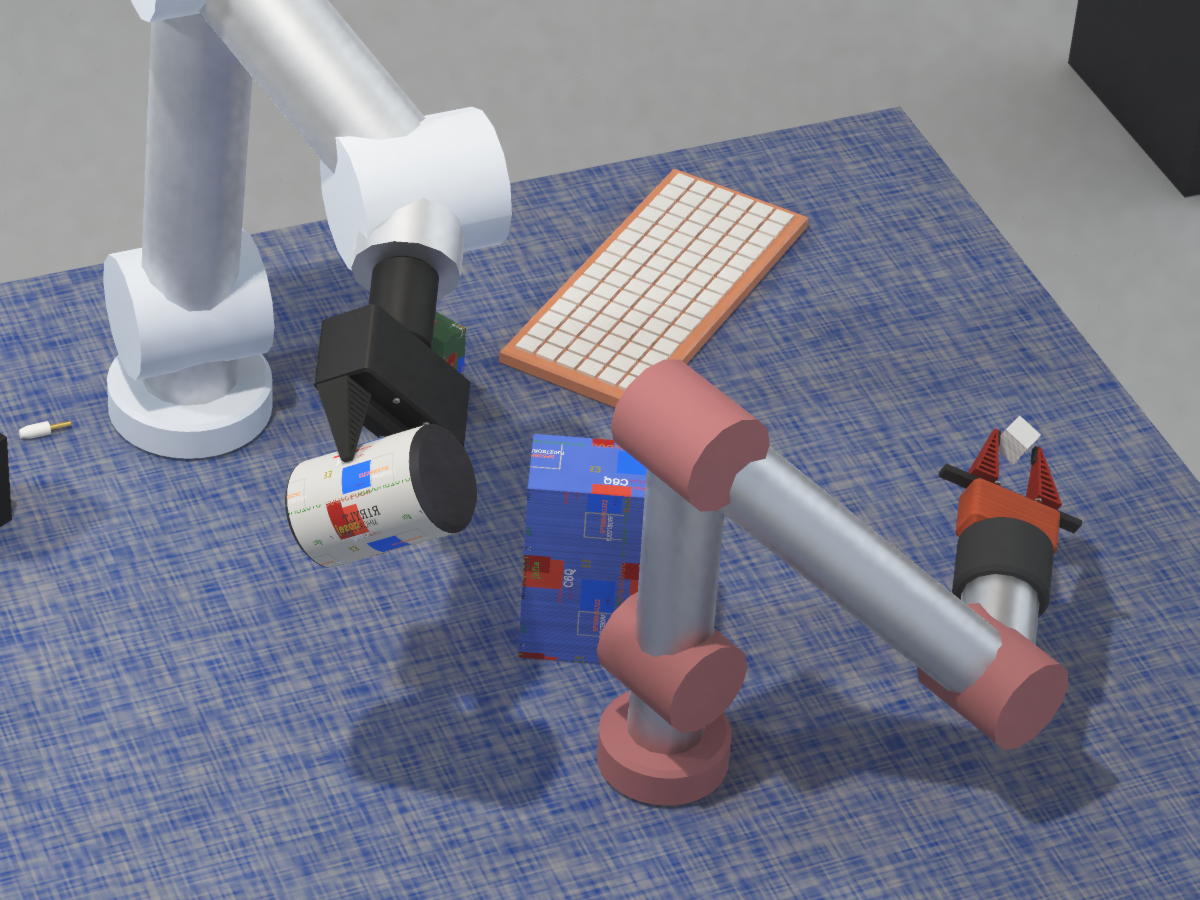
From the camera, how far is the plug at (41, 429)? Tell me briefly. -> About 2.92 m.
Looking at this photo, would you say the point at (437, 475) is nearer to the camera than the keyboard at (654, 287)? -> Yes.
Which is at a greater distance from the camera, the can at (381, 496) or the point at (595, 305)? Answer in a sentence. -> That would be the point at (595, 305).
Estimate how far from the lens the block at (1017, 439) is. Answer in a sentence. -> The depth is 2.76 m.
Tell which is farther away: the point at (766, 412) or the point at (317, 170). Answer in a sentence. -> That's the point at (317, 170).
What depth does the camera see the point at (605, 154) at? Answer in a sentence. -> The depth is 4.88 m.
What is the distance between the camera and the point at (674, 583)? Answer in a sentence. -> Its depth is about 2.54 m.
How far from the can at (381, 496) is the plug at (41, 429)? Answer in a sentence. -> That's roughly 0.56 m.
